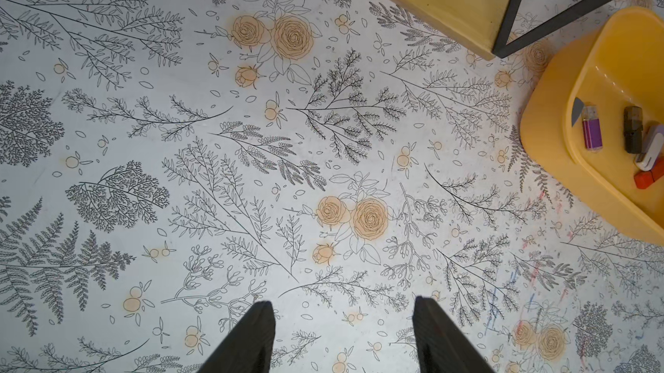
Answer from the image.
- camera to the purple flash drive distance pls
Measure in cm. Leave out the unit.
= 30
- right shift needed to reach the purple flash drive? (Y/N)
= Y.
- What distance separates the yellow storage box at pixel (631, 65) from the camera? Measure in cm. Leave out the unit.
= 29
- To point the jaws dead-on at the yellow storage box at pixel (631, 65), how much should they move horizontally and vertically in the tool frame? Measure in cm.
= right by 33 and up by 5
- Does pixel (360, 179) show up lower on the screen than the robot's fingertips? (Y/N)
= N.
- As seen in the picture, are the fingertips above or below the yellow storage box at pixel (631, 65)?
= Below.
